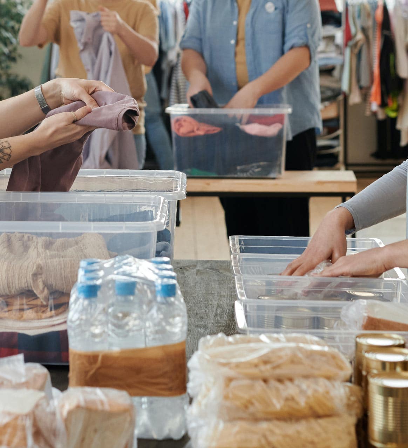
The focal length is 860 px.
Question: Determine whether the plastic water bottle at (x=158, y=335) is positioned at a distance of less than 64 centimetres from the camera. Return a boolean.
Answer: false

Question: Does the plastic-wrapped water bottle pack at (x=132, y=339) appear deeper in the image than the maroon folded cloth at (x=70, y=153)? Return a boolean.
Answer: false

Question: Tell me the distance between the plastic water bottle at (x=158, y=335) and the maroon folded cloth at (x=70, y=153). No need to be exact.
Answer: 84 centimetres

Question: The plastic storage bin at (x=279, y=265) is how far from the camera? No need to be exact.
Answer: 188 centimetres

